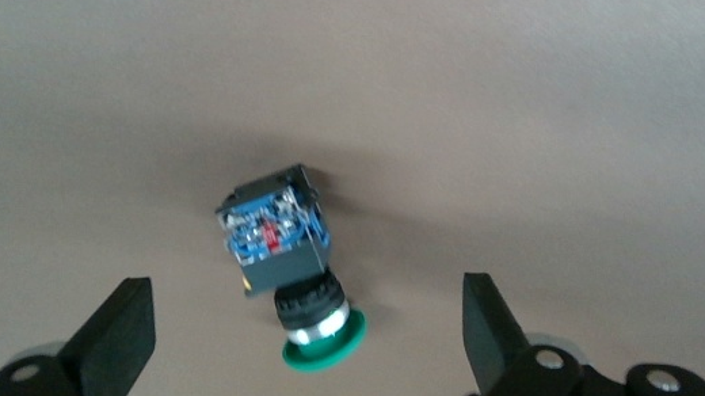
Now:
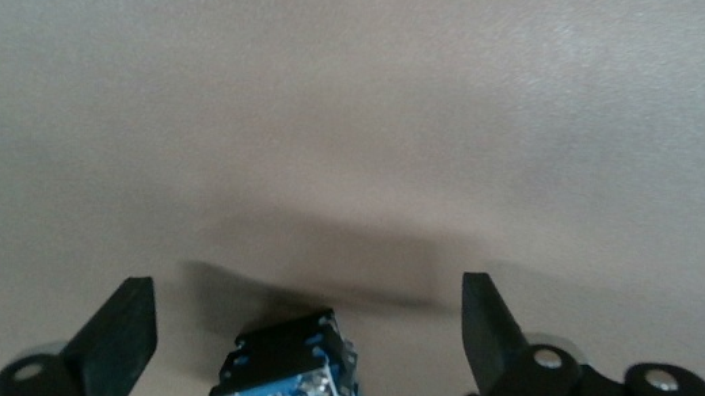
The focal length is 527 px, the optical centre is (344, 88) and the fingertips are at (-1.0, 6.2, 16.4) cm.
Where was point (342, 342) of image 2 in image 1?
[307, 184]
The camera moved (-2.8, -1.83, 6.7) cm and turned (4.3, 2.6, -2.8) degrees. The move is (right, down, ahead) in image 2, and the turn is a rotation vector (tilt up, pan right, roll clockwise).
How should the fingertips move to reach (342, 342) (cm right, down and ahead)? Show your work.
In image 1: (307, 184)
Lens distortion: small
Corrected for the turn = (307, 184) rotated by (-4.3, -2.6, 2.8) degrees = (276, 223)
Disparity in y = 223 − 342 = -119 px
Pixels from centre = 223 − 88 = 135 px
Depth = (focal length × move down − pixels from centre × move ahead) / disparity = (527 × (-1.83) − 135 × 6.7) / (-119) = (-964.41 − 904.5) / (-119) = -1868.91 / (-119) = 15.7 cm
Right of the camera = (x − centre x) × depth / focal length = (342 − 344) × 15.7 / 527 = -0.1 cm
Down from the camera = (y − centre y) × depth / focal length = (342 − 88) × 15.7 / 527 = 7.6 cm
From the fingertips = (right, down, depth) − fingertips = (-0.1, 7.6, 15.7) − (-1.0, 6.2, 16.4) = (0.9, 1.4, -0.7) cm
Between the fingers? maybe
